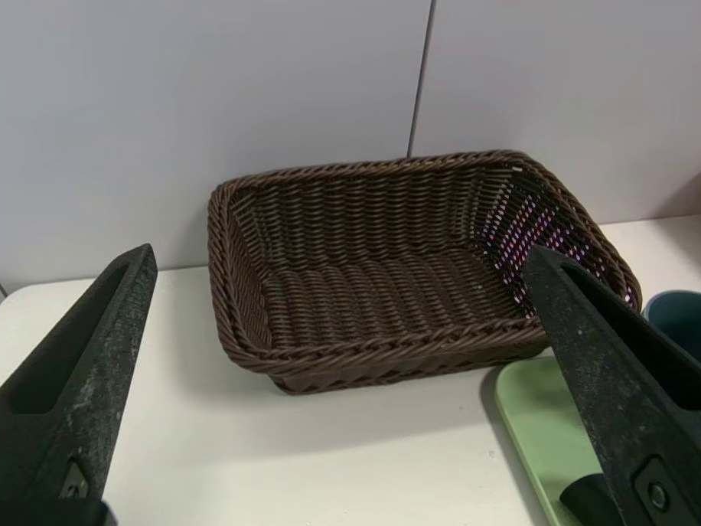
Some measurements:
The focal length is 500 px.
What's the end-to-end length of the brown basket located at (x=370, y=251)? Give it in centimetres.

29.8 cm

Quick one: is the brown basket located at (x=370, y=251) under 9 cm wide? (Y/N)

N

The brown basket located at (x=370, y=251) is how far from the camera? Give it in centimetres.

48.5 cm

